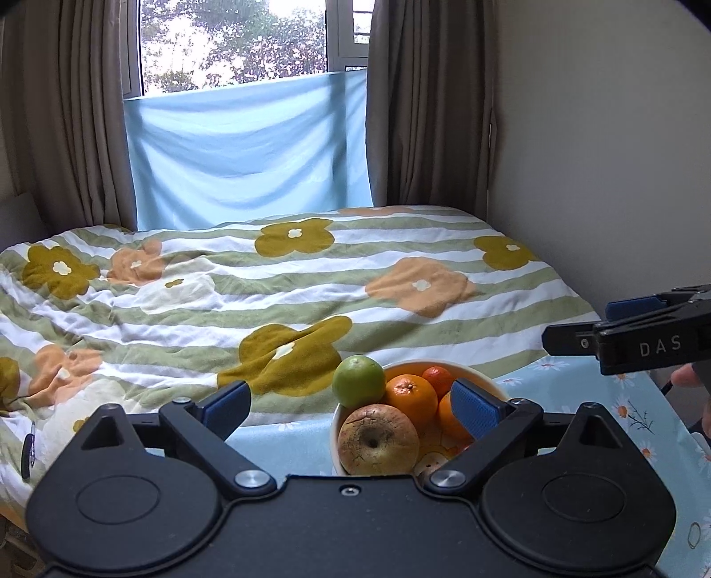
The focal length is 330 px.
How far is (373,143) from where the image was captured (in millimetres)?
1305

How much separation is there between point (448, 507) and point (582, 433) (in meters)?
0.051

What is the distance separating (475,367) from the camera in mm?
644

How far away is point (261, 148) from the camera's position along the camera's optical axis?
132.3cm

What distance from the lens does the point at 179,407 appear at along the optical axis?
3.61 inches

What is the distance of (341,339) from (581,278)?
880mm

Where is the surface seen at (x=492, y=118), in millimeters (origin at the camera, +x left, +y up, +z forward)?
(-617, 822, 1170)

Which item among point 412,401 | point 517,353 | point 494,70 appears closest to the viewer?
point 412,401

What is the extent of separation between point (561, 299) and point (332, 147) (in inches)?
45.74

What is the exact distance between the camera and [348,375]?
30.8 cm

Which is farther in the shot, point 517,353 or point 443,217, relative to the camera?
point 443,217

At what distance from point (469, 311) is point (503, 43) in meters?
1.190

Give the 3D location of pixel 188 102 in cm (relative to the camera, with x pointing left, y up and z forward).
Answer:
(70.5, 89.5, 111.4)

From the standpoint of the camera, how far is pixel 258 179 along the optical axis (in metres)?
1.394

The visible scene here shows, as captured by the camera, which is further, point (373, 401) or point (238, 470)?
point (373, 401)

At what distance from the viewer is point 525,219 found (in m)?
1.193

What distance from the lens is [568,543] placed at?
0.036 meters

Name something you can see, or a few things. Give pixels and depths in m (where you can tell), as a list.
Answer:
- wall [622, 134]
- wrinkled brownish apple [378, 438]: 0.262 m
- blue cloth [249, 151]: 1.318 m
- flowered striped duvet [285, 285]: 0.893 m
- light blue daisy tablecloth [578, 400]
- cream bowl [485, 378]
